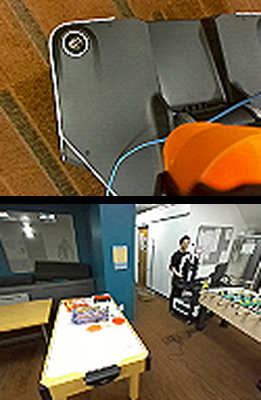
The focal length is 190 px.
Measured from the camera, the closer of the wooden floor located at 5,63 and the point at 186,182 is the point at 186,182.
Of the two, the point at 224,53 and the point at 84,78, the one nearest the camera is the point at 84,78.
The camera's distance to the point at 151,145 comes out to 402 millimeters.
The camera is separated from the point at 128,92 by 414 millimeters.
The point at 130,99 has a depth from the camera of 413 millimeters.
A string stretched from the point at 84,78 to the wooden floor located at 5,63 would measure 406 millimeters.
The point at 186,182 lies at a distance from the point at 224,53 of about 465 millimeters.
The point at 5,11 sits 648 millimeters from the camera.
